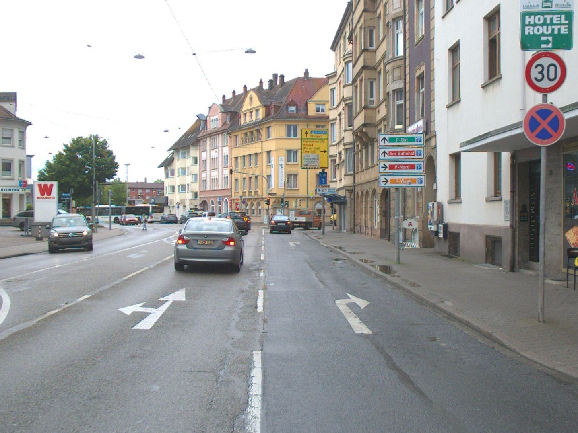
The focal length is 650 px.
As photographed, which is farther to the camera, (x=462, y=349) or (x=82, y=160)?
(x=82, y=160)

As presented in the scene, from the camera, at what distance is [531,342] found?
819 centimetres

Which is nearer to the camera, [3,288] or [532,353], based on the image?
[532,353]

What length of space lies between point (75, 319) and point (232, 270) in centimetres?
820

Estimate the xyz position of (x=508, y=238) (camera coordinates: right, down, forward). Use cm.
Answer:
(596, 56, 1736)

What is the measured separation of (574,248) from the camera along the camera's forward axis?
1353 centimetres

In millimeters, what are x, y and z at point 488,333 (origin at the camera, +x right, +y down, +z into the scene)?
(2825, 1576, 9073)

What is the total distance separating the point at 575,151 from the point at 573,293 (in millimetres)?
3384

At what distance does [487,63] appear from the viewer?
1924cm

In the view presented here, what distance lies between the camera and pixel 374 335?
8.61 meters

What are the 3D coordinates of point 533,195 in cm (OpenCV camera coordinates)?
(631, -51, 1645)

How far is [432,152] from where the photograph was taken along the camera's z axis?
25662mm

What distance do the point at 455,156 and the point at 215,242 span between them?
1066 centimetres

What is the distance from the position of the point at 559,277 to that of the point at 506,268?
10.6 ft

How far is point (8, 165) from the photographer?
7737 cm

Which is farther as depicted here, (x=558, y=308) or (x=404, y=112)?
(x=404, y=112)

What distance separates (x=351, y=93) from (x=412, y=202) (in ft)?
70.6

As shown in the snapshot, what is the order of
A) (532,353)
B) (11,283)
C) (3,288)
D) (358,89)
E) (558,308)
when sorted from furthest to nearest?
(358,89) > (11,283) > (3,288) > (558,308) > (532,353)

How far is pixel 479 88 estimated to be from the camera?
772 inches

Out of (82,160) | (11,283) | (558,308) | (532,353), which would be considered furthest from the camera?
(82,160)

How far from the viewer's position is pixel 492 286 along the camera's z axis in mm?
13179

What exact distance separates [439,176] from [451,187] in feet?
4.84

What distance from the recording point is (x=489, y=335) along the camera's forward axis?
348 inches
